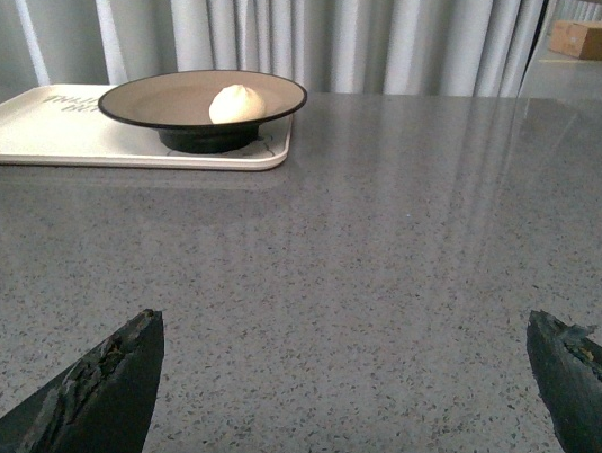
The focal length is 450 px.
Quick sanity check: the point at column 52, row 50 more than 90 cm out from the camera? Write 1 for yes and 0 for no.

0

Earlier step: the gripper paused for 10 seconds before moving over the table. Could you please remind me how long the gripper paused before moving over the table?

The gripper paused for 10 seconds.

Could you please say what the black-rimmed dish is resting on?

The cream lettered tray

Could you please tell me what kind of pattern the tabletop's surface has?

Fine speckles

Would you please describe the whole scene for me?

A shiny grey tabletop fills most of the view, with two dark gripper fingers at the lower corners. Toward the back left, a cream tray with lettering holds a black-rimmed dish containing a pale, bun-like item. Behind the table hangs a whitish curtain, and a brown box is partly visible at the upper right.

